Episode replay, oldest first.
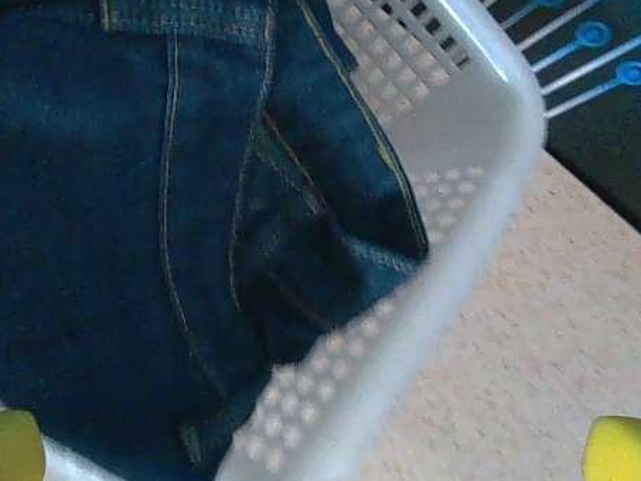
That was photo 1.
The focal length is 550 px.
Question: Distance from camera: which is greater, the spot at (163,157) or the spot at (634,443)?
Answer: spot at (163,157)

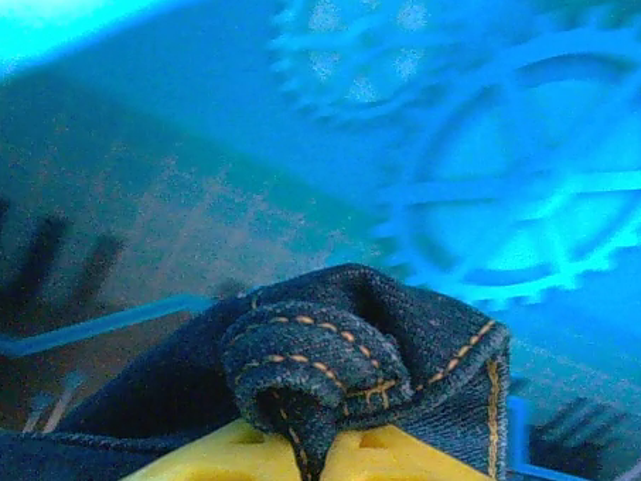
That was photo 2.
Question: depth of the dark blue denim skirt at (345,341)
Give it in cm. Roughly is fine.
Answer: 8

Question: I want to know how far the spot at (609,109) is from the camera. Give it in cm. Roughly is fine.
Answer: 44

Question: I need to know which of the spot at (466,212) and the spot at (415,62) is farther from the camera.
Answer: spot at (466,212)

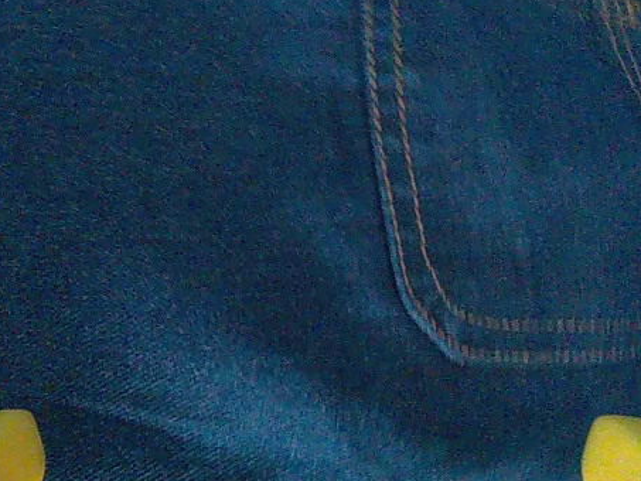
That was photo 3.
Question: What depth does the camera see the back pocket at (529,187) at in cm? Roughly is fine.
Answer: 18

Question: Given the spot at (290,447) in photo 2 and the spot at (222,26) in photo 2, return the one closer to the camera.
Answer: spot at (290,447) in photo 2

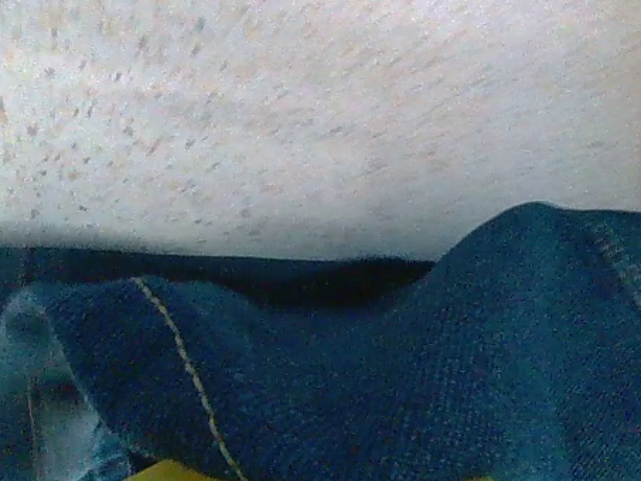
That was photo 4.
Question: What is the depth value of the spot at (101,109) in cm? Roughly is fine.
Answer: 22

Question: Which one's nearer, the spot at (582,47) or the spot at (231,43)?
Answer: spot at (231,43)

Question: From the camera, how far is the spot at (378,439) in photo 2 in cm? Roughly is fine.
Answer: 8

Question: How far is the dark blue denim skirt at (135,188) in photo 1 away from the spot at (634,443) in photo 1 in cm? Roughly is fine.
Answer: 16

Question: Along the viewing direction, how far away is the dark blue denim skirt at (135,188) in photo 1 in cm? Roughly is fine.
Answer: 19

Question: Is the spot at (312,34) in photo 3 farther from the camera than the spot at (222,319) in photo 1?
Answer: no

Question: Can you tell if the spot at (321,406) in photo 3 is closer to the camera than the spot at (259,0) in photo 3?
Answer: yes

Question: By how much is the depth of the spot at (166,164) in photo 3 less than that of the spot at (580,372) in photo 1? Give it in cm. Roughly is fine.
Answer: 25

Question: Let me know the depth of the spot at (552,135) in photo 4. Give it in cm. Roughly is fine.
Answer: 35

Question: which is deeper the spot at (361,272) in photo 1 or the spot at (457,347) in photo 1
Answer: spot at (457,347) in photo 1

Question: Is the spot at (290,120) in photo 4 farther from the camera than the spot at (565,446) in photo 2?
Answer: no

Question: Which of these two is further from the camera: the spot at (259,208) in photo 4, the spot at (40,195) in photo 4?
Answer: spot at (259,208) in photo 4

